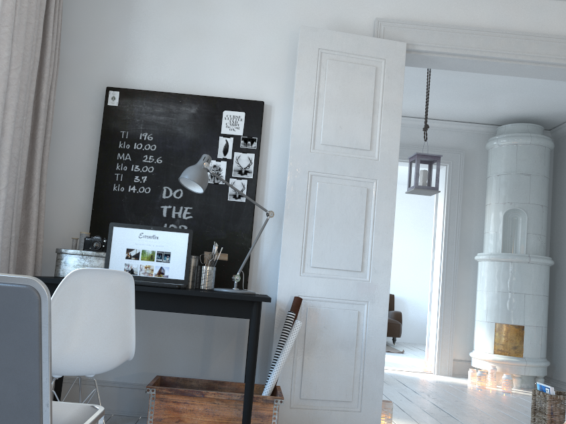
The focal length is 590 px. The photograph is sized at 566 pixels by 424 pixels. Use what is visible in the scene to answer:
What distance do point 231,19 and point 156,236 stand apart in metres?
1.47

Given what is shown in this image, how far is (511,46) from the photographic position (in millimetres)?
3739

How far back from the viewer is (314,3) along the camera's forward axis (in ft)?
12.3

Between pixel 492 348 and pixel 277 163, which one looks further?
pixel 492 348

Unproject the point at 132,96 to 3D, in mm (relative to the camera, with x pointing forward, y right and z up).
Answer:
(3543, -901, 694)

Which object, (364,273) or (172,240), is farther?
(364,273)

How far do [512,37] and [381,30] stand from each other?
0.81 m

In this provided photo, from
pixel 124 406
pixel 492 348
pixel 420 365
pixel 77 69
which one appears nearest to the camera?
pixel 124 406

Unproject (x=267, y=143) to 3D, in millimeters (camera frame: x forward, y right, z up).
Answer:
(3616, -97, 418)

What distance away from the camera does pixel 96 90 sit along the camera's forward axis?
359 centimetres

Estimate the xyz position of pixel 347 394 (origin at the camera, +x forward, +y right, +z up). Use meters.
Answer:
(3.36, 0.36, -1.04)

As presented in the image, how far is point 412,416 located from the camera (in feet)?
13.4

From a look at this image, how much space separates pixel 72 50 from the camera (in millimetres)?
3610

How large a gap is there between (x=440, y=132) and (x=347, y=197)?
3.73 meters

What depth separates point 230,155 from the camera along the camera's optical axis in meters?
3.53

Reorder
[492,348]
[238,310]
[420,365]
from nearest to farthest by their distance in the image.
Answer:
[238,310] → [492,348] → [420,365]

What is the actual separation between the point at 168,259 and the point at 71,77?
135 centimetres

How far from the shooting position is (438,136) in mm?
6838

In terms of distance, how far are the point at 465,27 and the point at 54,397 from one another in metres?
3.24

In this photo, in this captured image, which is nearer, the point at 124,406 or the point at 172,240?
the point at 172,240

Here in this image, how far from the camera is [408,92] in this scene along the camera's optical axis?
5944mm

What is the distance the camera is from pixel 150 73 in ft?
11.9

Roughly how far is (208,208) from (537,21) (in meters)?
2.36
